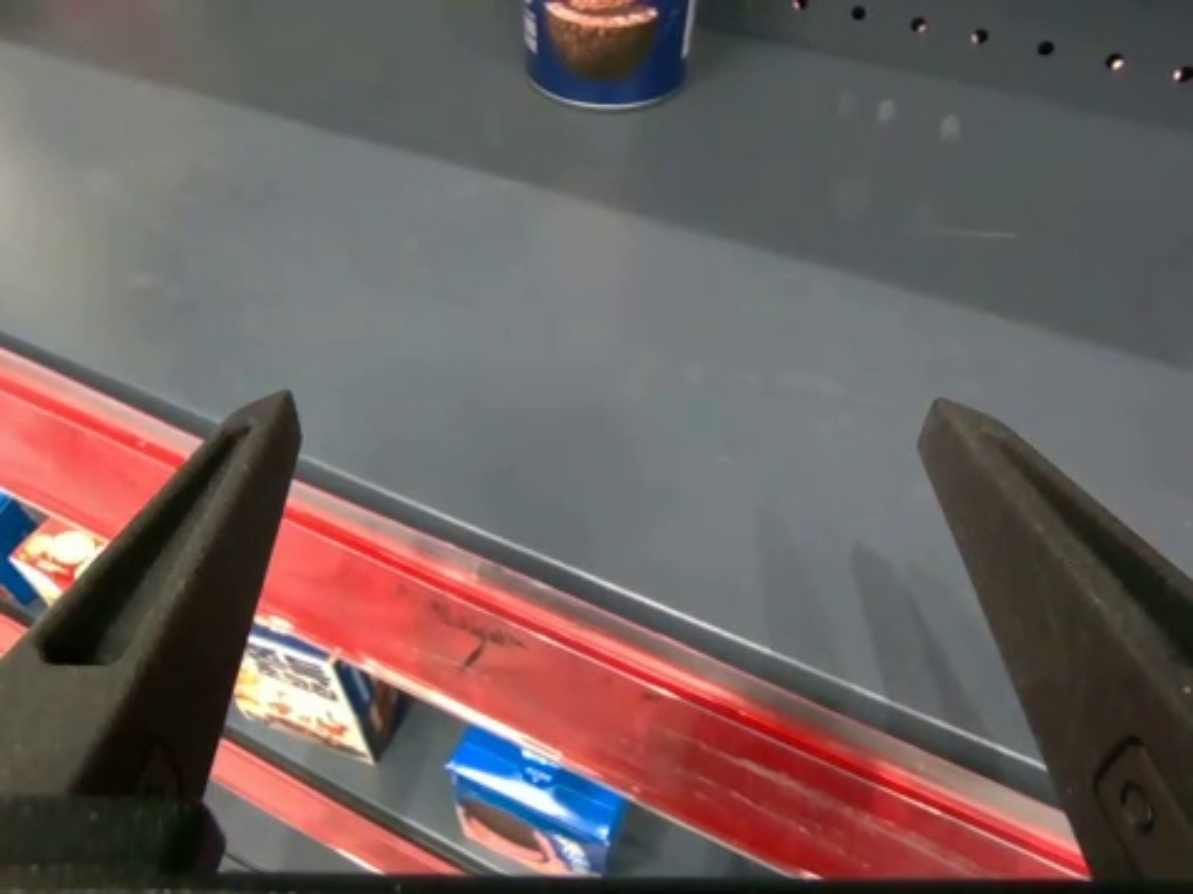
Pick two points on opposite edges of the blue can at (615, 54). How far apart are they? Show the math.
True span ≈ 5.6 cm
Opposite edges: (528, 54), (687, 54)
Span in pixels = 687 - 528 = 159 px
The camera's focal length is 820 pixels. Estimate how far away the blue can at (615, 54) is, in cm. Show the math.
Distance = focal length * true span / span in pixels = 820 * 5.6 / 159 = 28.9 cm
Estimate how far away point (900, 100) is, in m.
0.29
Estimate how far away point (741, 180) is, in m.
0.26
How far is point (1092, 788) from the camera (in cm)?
8.5
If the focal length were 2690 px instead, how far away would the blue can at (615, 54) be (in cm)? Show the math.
Distance = focal length * true span / span in pixels = 2690 * 5.6 / 159 = 94.7 cm
